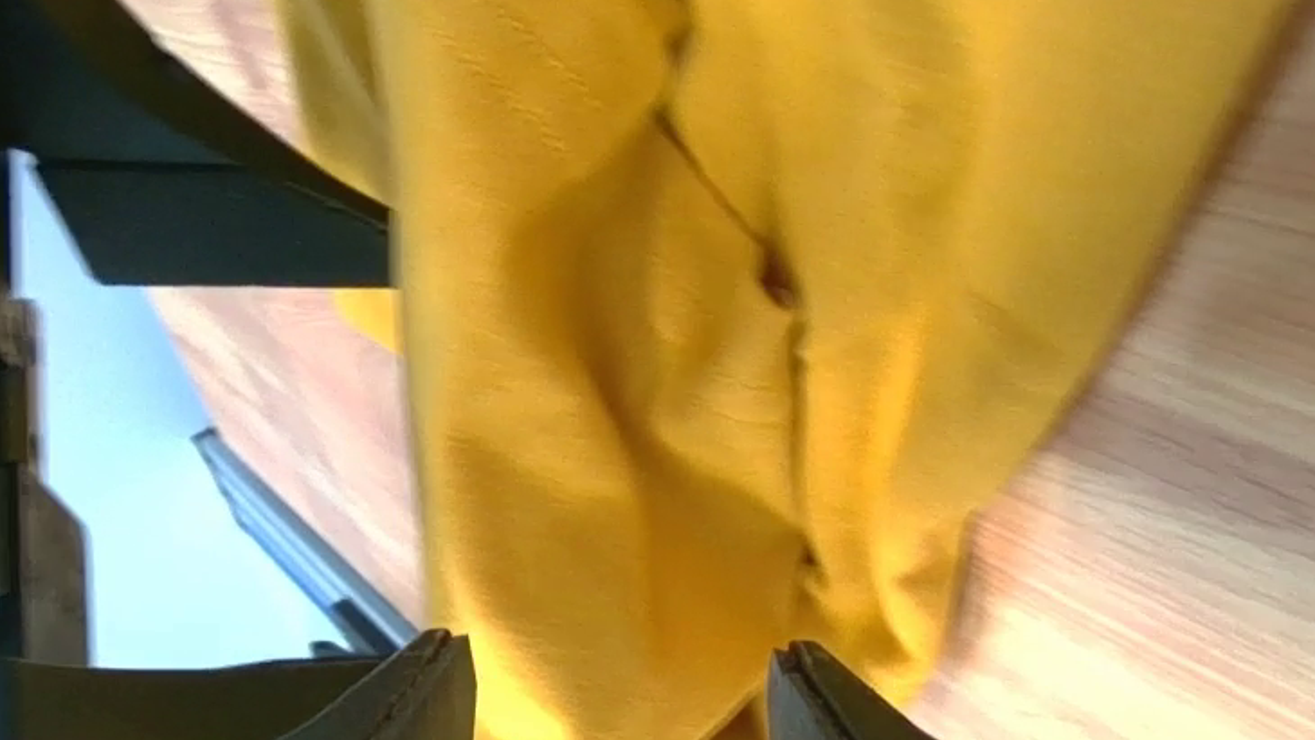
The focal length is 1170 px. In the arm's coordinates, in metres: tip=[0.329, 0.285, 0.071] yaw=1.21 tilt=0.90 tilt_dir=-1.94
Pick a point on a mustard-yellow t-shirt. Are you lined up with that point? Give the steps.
Mustard-yellow t-shirt: pixel (699, 279)
Spot straight below the gripper: (862, 484)
Error right in the image ≈ -0.029 m
Error up in the image ≈ 0.022 m
Image right, in the arm's axes = (cos(yaw), sin(yaw)) = (cos(1.21), sin(1.21)) = (0.353, 0.936)
Image up, in the arm's axes = (-sin(yaw), cos(yaw)) = (-0.936, 0.353)
Move = error right * image right + error up * image up = -0.029 * (0.353, 0.936) + 0.022 * (-0.936, 0.353) = (-0.031, -0.019) m
Target = tip + move = (0.329, 0.285) + (-0.031, -0.019) = (0.298, 0.266) m
Distance to move = sqrt((-0.031)^2 + (-0.019)^2) = 0.036 m
Lined up (within 0.02 m)? 0.036 >= 0.02, so no
